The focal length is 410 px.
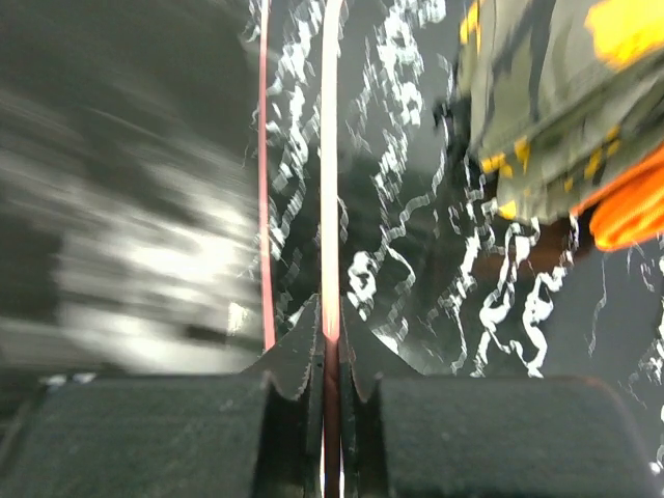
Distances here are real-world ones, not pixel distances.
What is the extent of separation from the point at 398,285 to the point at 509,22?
0.242 meters

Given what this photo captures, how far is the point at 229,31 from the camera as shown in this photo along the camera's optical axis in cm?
45.4

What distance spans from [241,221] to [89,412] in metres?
0.388

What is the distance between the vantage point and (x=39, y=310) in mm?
395

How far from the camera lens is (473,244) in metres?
0.397

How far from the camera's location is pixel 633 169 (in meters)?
0.270

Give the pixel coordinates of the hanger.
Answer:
[330, 156]

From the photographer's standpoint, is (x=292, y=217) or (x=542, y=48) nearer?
(x=542, y=48)

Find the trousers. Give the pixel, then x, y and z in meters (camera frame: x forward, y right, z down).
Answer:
(560,88), at (0.238, 0.133, -0.098)

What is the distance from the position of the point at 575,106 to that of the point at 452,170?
166mm

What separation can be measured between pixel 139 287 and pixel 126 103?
0.653 feet

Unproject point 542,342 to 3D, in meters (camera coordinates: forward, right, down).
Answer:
(0.376, 0.192, 0.083)

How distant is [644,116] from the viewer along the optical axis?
9.12 inches

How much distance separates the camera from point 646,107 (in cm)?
22.3

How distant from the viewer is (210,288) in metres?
0.398

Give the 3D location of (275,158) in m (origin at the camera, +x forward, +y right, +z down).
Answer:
(0.422, -0.063, -0.099)

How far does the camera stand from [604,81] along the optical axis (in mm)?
212

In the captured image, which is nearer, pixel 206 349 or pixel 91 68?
pixel 206 349
